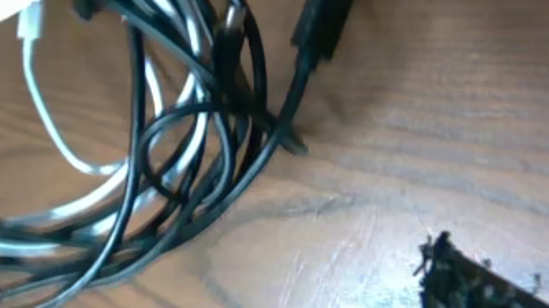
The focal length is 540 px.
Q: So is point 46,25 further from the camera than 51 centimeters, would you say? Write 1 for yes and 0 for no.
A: 0
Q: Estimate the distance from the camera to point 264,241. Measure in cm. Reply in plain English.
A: Depth: 25 centimeters.
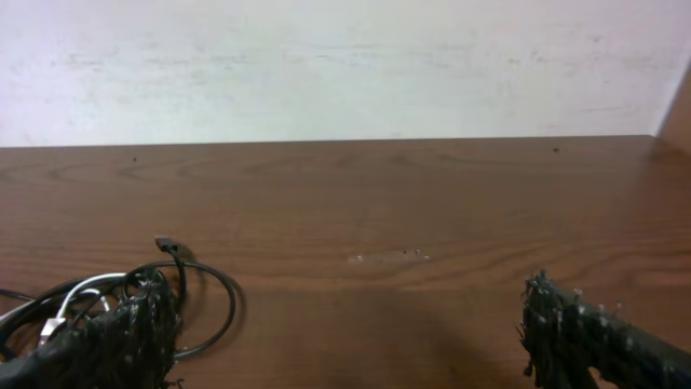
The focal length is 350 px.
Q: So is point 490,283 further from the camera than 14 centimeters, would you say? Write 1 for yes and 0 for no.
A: 1
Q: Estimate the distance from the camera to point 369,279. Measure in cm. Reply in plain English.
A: Depth: 33 centimeters.
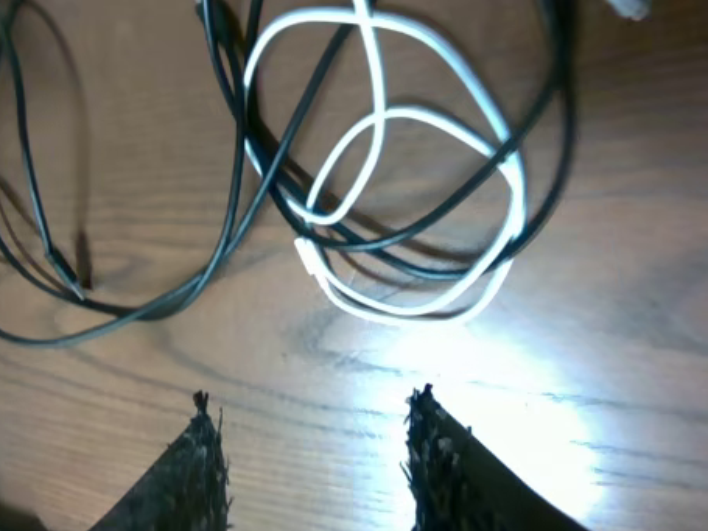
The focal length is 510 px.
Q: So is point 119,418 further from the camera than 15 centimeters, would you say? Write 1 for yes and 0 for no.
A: 1
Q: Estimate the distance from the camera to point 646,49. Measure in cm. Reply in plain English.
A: Depth: 18 centimeters.
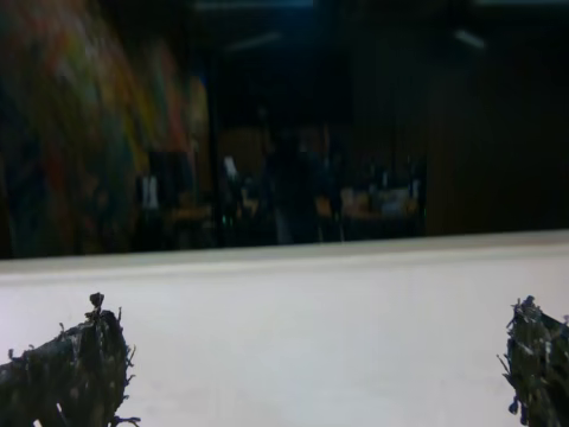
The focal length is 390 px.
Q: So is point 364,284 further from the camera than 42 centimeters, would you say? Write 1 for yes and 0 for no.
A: 1
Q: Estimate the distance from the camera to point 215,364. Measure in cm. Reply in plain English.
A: Depth: 65 centimeters.
